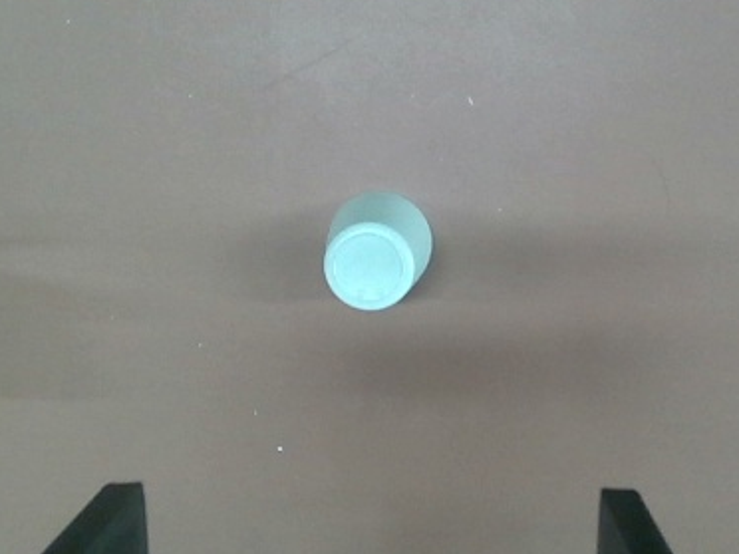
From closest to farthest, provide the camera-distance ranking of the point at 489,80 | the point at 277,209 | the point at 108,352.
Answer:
the point at 489,80 < the point at 277,209 < the point at 108,352

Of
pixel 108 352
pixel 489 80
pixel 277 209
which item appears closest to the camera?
pixel 489 80

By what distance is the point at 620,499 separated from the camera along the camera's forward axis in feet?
0.485

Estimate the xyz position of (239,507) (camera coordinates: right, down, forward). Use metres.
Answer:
(-0.100, 0.178, 0.618)

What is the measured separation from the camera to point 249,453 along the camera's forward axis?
0.607m

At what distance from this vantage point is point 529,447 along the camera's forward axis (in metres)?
0.585

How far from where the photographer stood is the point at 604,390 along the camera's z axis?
1.866 feet

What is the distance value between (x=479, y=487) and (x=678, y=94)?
32.7 centimetres

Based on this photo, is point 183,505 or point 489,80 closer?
point 489,80

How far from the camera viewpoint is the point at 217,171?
0.559 meters

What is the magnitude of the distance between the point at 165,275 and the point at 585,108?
32.7 centimetres

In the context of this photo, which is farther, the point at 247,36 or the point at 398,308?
the point at 398,308

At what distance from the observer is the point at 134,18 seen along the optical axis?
540mm

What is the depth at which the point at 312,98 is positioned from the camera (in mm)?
540

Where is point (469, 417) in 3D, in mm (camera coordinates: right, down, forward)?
(76, 106, 584)

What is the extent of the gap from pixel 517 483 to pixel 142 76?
0.409 m

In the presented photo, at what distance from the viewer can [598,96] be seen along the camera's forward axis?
0.520m

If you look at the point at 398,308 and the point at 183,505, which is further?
the point at 183,505

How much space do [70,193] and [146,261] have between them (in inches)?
2.86

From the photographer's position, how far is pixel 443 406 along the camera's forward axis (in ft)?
1.915

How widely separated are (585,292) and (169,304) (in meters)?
0.306

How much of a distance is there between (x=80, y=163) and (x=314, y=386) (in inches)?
9.27

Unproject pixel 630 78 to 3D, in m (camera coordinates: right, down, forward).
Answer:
(0.182, -0.138, 0.515)
